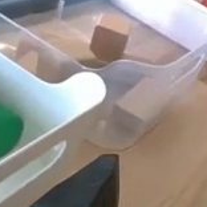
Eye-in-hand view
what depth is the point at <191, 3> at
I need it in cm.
46.7 centimeters
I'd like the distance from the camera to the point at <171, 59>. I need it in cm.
46.5 centimeters
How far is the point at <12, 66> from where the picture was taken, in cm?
27.3 centimeters
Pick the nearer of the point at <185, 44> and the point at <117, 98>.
the point at <117, 98>
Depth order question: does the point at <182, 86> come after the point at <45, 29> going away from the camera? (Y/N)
N
